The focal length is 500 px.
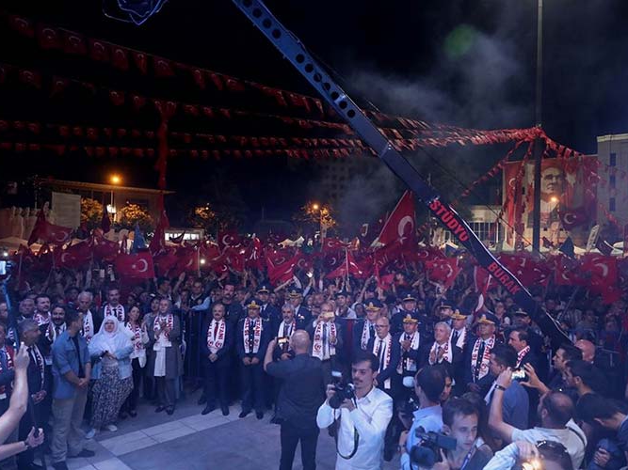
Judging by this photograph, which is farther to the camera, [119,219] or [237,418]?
[119,219]

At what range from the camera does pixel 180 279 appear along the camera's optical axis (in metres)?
12.3

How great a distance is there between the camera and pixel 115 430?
7018 mm

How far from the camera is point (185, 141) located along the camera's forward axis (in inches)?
396

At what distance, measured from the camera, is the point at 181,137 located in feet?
33.0

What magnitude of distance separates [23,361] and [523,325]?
637 cm

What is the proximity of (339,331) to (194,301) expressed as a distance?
3.35m

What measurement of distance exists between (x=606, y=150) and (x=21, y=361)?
4680 centimetres

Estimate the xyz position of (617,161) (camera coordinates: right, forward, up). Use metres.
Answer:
(24.66, 40.90, 6.01)

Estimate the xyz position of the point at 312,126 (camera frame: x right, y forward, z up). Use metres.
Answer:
(-0.04, 9.23, 2.00)

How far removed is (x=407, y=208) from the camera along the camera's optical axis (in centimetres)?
852

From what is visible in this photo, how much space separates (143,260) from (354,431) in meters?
7.95

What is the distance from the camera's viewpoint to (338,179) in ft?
154

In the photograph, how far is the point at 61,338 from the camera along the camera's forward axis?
5994 mm

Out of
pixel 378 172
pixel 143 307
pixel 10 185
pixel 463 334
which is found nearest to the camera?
pixel 463 334

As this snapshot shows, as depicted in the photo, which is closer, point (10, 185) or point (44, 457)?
point (44, 457)

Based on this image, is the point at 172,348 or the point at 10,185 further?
the point at 10,185

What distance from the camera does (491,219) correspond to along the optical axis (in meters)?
47.5

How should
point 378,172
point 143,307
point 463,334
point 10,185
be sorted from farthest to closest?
point 378,172 > point 10,185 > point 143,307 > point 463,334

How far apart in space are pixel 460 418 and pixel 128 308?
7.09 meters

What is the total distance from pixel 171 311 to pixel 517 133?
33.4ft

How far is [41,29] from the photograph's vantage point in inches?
231

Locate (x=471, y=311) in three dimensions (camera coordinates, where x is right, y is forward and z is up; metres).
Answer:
(3.19, 10.19, -1.56)
